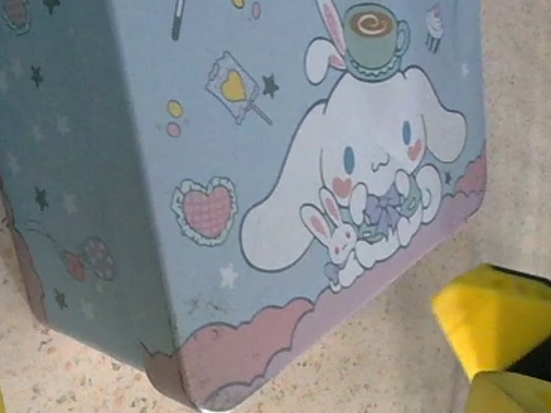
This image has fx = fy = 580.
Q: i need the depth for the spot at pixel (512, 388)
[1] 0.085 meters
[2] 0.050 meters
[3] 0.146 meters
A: [1] 0.085 meters
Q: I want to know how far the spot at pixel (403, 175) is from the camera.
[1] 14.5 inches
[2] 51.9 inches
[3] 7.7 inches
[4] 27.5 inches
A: [3] 7.7 inches
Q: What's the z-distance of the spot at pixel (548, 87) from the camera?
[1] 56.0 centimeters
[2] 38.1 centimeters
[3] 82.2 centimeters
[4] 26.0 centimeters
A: [1] 56.0 centimeters
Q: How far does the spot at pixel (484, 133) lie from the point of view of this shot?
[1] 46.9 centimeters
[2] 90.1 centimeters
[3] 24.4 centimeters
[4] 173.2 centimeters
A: [3] 24.4 centimeters
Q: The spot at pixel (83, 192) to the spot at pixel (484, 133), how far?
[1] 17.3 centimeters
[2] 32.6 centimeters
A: [1] 17.3 centimeters
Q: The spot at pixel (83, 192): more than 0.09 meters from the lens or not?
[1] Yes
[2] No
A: [1] Yes
